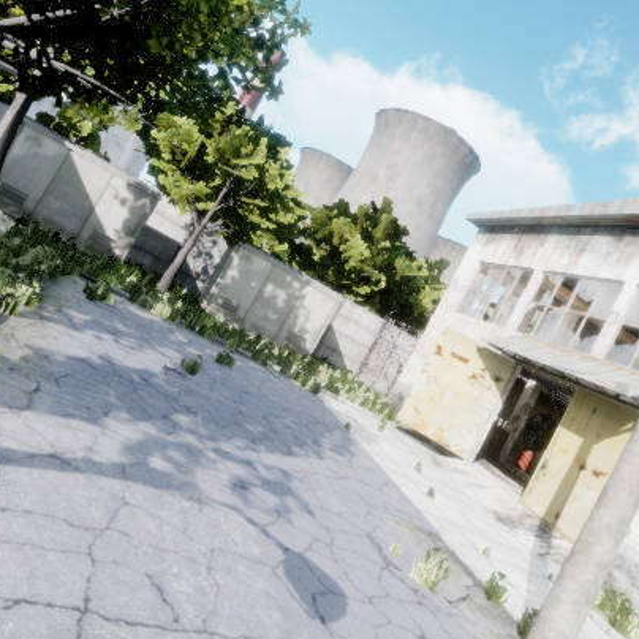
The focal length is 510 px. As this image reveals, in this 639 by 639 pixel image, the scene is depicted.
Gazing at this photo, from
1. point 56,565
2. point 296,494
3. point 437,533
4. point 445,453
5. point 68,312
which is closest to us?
point 56,565

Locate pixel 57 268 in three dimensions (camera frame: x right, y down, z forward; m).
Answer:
(-6.56, -1.35, 12.87)

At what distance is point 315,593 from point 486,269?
21.1m

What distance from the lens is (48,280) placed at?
497 inches

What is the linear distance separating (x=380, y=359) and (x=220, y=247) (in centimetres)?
1012

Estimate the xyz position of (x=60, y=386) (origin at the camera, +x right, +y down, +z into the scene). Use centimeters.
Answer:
(-354, 88, 717)

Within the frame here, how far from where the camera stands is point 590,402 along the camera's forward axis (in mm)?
14890

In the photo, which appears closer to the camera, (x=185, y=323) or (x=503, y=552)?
(x=503, y=552)

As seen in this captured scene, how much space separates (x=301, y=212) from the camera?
812 inches

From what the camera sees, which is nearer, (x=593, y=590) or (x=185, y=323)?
(x=593, y=590)

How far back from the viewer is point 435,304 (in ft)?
104

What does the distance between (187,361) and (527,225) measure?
51.6ft

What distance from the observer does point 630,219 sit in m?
16.1

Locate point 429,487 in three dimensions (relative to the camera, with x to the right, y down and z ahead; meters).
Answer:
(2.80, 4.20, 13.14)

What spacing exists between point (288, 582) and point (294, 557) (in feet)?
1.89

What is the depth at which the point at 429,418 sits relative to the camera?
18.6 metres

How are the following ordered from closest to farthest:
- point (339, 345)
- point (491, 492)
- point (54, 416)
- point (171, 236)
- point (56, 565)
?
point (56, 565) → point (54, 416) → point (491, 492) → point (171, 236) → point (339, 345)

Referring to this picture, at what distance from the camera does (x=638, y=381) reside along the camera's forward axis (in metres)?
13.1

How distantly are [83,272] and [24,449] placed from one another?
11271mm

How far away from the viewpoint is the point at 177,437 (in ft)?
25.1

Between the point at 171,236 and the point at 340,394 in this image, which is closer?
the point at 340,394

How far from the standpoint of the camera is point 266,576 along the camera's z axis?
5449 millimetres

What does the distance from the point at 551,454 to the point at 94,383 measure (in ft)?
43.0
